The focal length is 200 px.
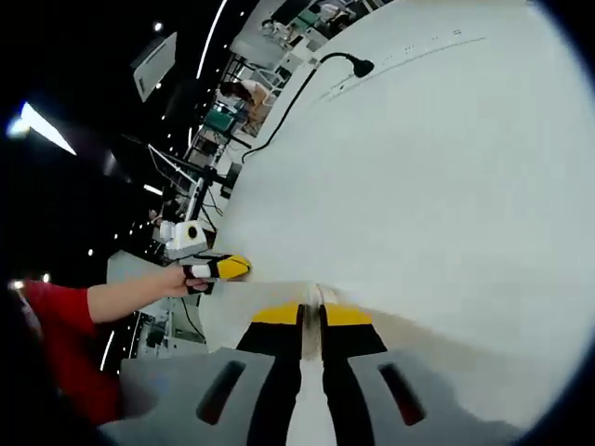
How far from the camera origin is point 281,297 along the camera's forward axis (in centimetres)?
21.0

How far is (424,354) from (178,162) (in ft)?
2.652

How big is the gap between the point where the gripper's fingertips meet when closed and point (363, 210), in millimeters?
81

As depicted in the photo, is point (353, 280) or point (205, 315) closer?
point (353, 280)

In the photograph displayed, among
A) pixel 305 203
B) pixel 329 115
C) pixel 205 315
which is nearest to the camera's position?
pixel 305 203

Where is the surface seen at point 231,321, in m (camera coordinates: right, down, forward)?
(-0.141, 0.194, 0.302)

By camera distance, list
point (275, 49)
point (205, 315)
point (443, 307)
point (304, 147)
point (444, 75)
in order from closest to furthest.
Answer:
1. point (443, 307)
2. point (444, 75)
3. point (304, 147)
4. point (205, 315)
5. point (275, 49)

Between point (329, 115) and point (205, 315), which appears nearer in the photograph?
point (329, 115)

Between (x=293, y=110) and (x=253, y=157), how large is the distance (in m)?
0.215

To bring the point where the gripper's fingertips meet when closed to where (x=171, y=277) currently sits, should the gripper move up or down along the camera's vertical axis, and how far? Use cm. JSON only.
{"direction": "down", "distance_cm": 5.8}

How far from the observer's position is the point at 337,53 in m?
0.231

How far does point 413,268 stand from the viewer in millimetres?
112

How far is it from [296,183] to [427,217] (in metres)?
0.202

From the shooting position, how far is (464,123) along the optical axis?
0.350ft

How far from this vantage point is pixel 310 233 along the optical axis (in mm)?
213

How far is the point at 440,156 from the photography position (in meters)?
0.121

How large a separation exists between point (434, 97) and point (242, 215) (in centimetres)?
43.6

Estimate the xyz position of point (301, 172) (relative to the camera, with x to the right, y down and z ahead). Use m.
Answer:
(-0.010, -0.065, 0.285)

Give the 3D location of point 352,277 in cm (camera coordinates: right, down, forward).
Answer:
(3.5, 4.9, 14.8)

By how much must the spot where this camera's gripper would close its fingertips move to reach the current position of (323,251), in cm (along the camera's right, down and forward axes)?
(0.4, -2.2, 5.9)

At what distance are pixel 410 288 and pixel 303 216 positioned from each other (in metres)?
0.154

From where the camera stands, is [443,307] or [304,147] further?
[304,147]

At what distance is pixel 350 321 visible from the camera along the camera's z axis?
0.087 m

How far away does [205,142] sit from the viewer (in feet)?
12.848

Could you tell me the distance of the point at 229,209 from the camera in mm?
600

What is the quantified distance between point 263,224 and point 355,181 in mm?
192

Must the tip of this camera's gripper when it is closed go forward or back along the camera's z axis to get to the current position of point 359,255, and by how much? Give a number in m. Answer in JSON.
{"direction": "forward", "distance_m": 0.024}
